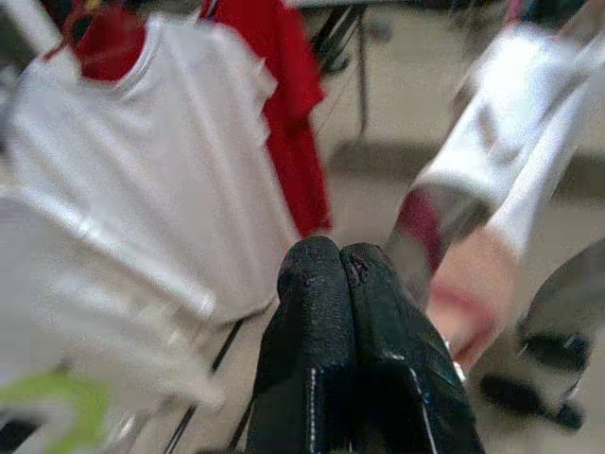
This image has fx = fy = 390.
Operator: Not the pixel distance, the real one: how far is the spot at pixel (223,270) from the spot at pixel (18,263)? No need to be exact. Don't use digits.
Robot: five hundred fifteen millimetres
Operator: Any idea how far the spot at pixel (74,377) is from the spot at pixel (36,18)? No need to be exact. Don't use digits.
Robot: eight hundred forty-seven millimetres
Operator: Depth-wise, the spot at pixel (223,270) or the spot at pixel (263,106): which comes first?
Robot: the spot at pixel (263,106)
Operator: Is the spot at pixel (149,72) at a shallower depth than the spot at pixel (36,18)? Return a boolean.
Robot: true
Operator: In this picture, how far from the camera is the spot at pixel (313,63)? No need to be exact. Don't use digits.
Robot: seven hundred fifty-three millimetres
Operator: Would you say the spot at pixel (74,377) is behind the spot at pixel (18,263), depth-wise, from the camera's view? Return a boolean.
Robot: true
